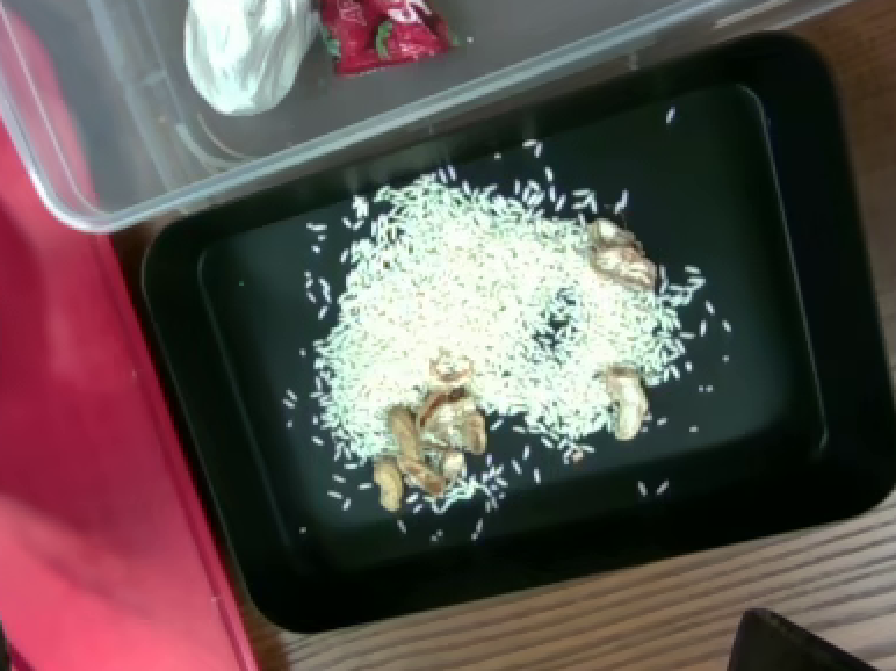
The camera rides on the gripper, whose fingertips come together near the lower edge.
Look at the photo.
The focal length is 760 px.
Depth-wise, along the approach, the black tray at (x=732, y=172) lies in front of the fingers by 9.5 inches.
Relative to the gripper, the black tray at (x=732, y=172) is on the right.
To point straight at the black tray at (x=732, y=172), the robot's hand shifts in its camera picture up.
